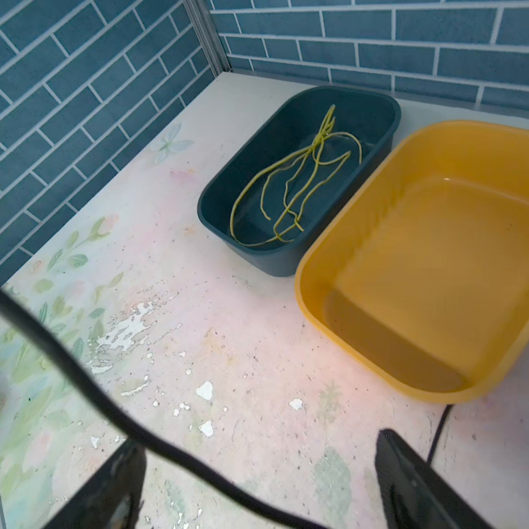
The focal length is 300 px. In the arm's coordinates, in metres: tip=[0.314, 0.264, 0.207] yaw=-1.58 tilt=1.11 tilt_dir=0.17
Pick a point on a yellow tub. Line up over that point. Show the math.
Yellow tub: at (468, 274)
Going straight down, the gripper lands at: (333, 478)
Offset right in the image ≈ 0.150 m
Offset up in the image ≈ 0.147 m
Image right, in the arm's axes = (cos(yaw), sin(yaw)) = (cos(-1.58), sin(-1.58)) = (-0.009, -1.000)
Image up, in the arm's axes = (-sin(yaw), cos(yaw)) = (1.000, -0.009)
Move = offset right × image right + offset up × image up = 0.150 × (-0.009, -1.000) + 0.147 × (1.000, -0.009) = (0.146, -0.151) m
New position = tip + move = (0.314, 0.264) + (0.146, -0.151) = (0.460, 0.113) m
Distance to move = √(0.146² + (-0.151)²) = 0.210 m
Lined up before the move (within 0.02 m)? 0.210 ≥ 0.02, so no
